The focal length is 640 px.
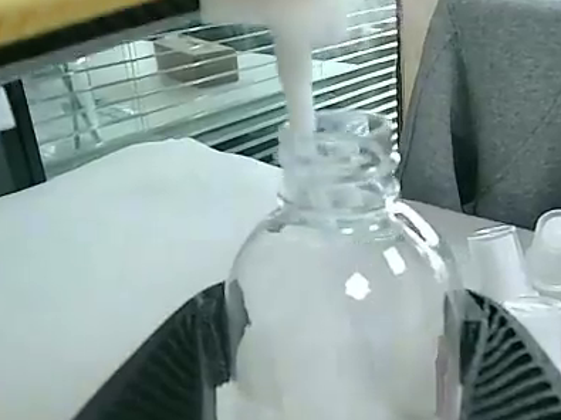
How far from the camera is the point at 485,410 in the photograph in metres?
0.089

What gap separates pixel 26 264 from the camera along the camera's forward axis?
560 millimetres

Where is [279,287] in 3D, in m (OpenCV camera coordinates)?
(0.000, 0.014, 0.116)

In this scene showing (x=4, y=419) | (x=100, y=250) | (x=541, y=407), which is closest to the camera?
(x=541, y=407)

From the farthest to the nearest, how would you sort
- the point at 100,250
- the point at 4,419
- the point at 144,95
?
the point at 144,95
the point at 100,250
the point at 4,419

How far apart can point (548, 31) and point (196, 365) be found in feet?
1.456

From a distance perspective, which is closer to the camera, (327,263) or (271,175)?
(327,263)

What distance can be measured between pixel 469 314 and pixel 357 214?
28 mm

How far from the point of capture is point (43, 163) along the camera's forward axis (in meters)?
0.767

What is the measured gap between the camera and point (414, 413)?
0.387 ft

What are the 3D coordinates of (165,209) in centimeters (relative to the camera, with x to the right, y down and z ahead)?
(-11.0, -0.1, 63.7)

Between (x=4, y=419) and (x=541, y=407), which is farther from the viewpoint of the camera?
(x=4, y=419)

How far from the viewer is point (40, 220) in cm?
64.0

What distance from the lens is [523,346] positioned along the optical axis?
0.336 ft

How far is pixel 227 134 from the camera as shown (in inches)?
37.59

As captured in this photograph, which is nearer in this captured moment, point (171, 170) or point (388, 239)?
point (388, 239)

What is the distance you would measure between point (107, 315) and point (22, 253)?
147mm

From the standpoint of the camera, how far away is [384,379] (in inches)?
4.51

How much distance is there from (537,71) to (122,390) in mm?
462

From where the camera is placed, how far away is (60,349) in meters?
0.442

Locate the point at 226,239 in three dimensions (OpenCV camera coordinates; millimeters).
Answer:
(-47, 25, 569)

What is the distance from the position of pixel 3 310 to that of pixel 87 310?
0.206 ft
